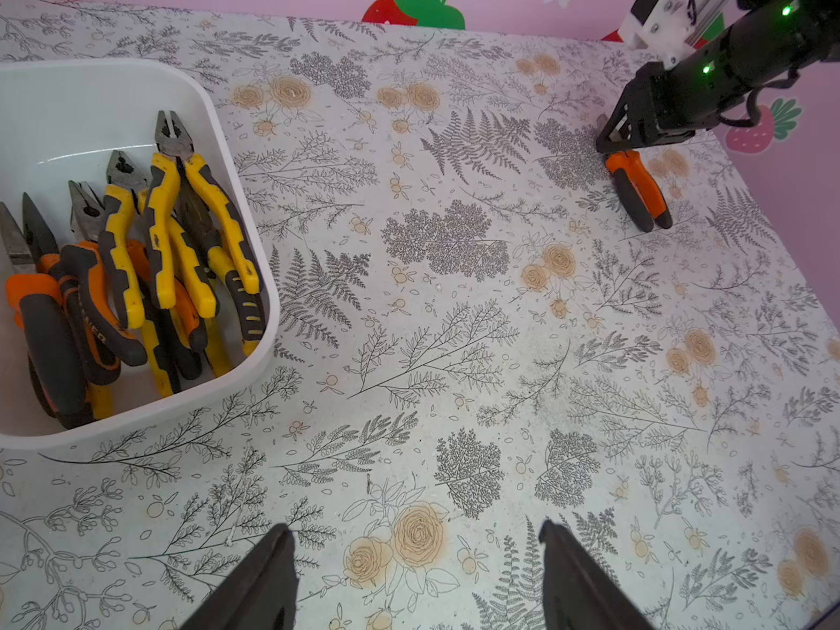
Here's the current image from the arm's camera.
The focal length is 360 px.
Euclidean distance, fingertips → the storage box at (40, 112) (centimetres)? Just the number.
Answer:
36.5
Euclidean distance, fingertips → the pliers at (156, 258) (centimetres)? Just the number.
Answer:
22.8
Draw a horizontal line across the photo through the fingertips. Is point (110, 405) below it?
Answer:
no
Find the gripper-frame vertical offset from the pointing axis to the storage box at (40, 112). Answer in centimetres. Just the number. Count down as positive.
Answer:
-10.4
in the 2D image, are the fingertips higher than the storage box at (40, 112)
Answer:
no
